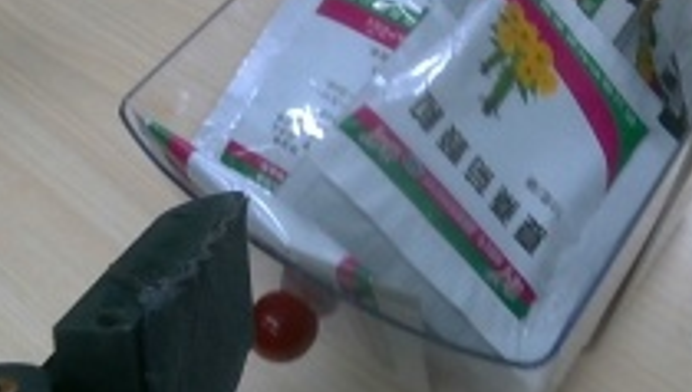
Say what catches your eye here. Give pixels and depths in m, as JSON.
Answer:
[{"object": "small red knob", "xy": [285, 327], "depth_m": 0.166}]

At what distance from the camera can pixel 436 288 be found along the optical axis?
0.148m

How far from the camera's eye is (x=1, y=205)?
32.9cm

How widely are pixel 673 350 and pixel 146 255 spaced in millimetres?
270

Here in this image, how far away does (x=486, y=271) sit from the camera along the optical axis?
153 millimetres

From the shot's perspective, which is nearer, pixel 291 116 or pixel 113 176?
pixel 291 116

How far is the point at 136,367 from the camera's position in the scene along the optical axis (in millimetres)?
68

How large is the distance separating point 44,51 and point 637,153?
34.7cm

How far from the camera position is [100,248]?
314mm

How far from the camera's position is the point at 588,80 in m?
0.166

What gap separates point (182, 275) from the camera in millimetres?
78

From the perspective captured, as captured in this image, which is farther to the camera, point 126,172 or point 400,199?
point 126,172

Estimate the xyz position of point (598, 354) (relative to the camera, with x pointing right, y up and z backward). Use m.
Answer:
(0.104, -0.065, -0.288)

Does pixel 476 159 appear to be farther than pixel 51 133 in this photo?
No

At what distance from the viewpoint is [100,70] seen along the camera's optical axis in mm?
404

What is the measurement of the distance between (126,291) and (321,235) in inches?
2.94

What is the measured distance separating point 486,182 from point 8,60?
1.097 feet

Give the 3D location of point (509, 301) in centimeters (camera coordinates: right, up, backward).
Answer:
(3.6, -2.3, -15.4)
